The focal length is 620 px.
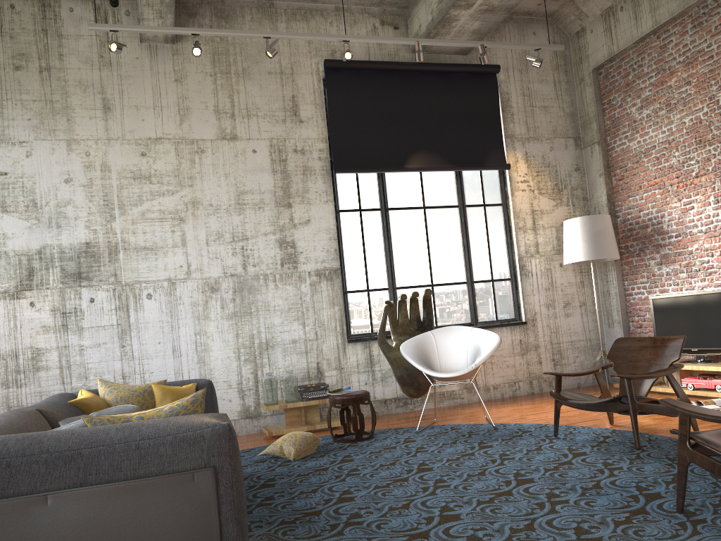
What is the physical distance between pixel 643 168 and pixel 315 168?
4200mm

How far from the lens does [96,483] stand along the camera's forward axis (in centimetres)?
221

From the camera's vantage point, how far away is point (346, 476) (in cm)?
473

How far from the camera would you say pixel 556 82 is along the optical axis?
8912 millimetres

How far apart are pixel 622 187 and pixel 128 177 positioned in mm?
6292

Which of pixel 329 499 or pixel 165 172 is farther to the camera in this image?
pixel 165 172

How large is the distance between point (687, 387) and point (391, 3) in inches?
234

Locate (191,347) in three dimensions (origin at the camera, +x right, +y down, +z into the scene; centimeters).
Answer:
(-194, 66, 718)

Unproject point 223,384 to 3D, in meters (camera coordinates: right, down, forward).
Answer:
(-1.59, 1.09, 7.24)

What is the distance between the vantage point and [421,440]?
5.87 meters

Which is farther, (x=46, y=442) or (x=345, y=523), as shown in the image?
(x=345, y=523)

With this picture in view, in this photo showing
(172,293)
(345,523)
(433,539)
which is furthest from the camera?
(172,293)

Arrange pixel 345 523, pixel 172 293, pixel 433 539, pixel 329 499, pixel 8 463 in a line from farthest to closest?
1. pixel 172 293
2. pixel 329 499
3. pixel 345 523
4. pixel 433 539
5. pixel 8 463

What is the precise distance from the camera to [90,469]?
2.22 meters

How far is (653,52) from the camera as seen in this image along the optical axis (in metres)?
7.72

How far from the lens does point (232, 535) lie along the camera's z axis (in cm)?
231

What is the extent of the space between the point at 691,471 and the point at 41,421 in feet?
12.7

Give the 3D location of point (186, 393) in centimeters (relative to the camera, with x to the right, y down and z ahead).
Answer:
(-130, 76, 464)

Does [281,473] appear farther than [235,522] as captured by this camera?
Yes

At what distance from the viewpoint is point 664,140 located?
25.1ft

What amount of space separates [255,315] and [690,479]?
4.94 metres

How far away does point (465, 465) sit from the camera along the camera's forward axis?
470 centimetres

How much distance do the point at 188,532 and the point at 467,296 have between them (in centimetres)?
649
